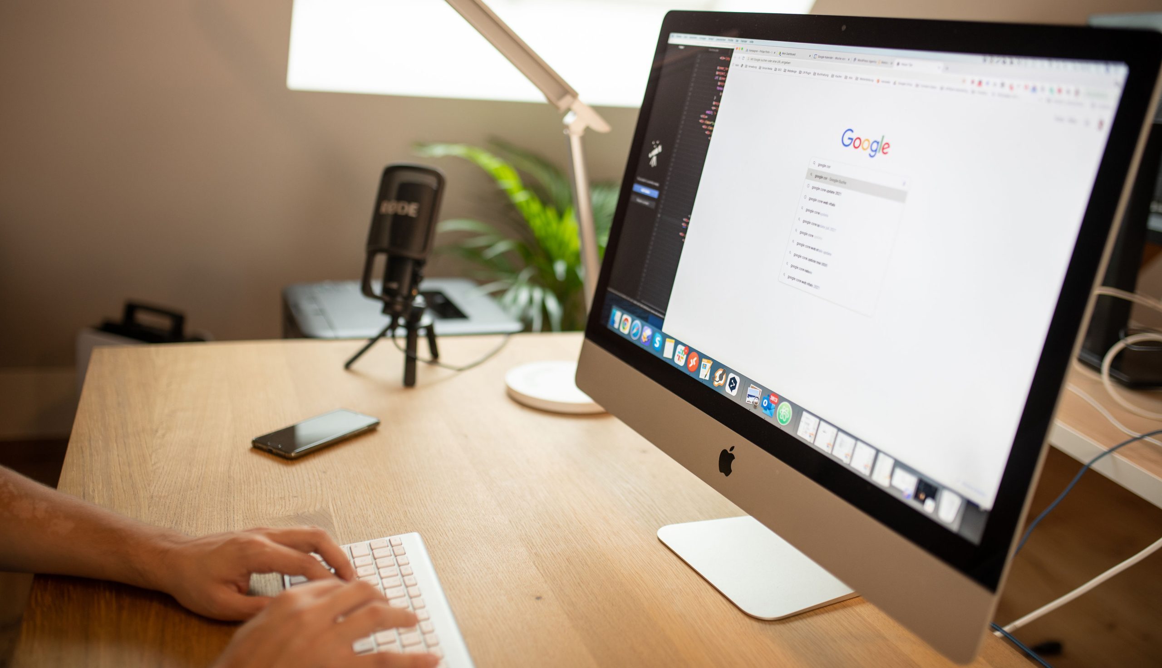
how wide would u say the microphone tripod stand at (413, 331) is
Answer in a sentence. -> For the microphone tripod stand at (413, 331), the width is 0.5 feet.
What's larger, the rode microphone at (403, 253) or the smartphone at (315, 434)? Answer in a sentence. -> When sizing up the rode microphone at (403, 253) and the smartphone at (315, 434), the larger one is the rode microphone.
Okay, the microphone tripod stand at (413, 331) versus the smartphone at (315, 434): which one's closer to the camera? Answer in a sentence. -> Of the microphone tripod stand at (413, 331) and the smartphone at (315, 434), the shallower in depth is the smartphone.
